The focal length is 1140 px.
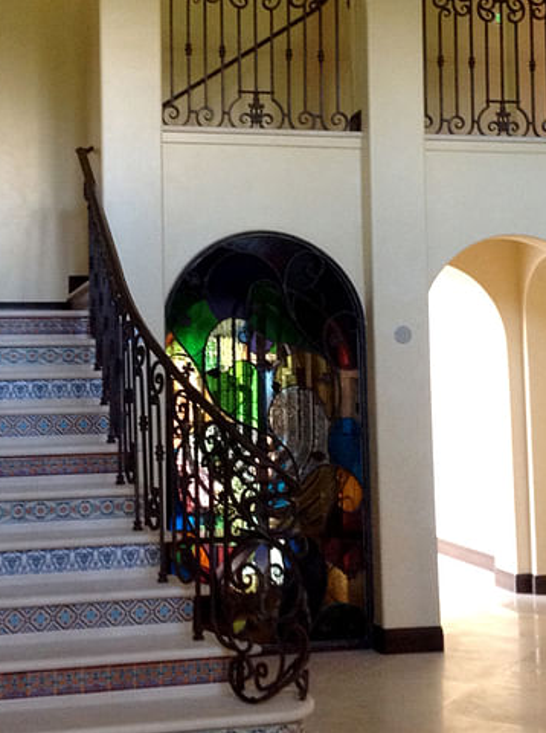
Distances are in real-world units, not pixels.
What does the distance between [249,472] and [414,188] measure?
120 inches

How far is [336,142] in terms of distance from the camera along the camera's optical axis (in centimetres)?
730

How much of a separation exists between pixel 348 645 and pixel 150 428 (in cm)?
259

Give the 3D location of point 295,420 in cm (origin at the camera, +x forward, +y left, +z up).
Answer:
(737, -14, -34)

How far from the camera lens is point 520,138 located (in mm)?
7620

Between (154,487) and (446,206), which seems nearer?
(154,487)

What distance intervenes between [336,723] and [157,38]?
13.2ft

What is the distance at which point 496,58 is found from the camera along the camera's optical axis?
9.42 metres

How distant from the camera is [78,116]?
8.82m

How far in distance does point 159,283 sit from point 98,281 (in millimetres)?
436

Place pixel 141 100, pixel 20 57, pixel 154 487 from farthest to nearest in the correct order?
pixel 20 57
pixel 141 100
pixel 154 487

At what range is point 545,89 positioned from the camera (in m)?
9.14

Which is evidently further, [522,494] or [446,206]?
[522,494]

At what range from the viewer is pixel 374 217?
726cm

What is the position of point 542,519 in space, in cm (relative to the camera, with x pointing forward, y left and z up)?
(904, -208, -117)

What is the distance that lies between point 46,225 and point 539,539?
178 inches

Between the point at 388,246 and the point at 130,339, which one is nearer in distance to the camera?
the point at 130,339

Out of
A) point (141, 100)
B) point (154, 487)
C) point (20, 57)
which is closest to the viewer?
point (154, 487)

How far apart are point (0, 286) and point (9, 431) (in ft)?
9.72

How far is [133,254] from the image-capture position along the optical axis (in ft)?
22.4

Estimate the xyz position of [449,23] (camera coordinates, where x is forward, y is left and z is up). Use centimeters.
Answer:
(921, -144, 280)

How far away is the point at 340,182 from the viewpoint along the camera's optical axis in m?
7.32

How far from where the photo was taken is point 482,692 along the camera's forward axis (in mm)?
6354
